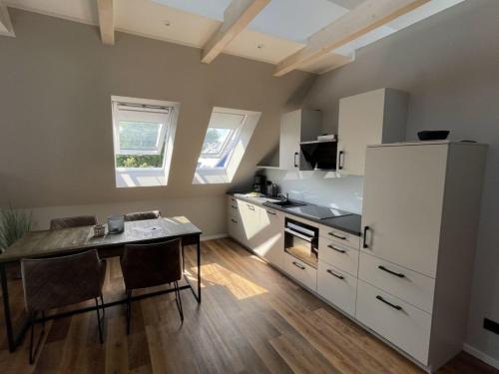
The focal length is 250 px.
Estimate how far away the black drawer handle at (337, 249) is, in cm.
246.9
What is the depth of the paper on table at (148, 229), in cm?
267.9
